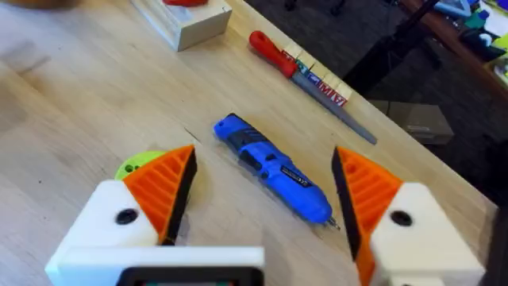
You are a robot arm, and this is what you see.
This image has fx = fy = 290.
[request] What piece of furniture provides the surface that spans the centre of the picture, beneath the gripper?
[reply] Table
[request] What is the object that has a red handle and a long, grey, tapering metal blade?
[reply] It appears to be a hand file.
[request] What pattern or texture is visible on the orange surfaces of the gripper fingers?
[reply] Parallel ridges
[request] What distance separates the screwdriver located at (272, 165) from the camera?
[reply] 39.9 centimetres
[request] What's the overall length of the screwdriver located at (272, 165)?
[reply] 22.9 centimetres
